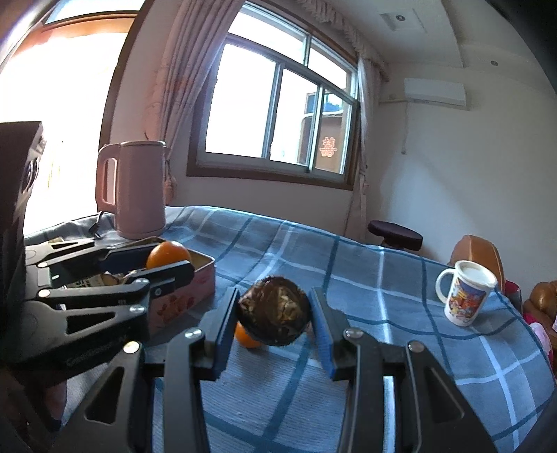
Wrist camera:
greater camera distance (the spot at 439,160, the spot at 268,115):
spot at 439,160
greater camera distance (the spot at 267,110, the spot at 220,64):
spot at 267,110
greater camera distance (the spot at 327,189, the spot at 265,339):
spot at 327,189
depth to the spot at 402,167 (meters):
2.1
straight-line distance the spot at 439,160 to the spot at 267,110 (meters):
1.9
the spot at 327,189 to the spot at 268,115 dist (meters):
0.9
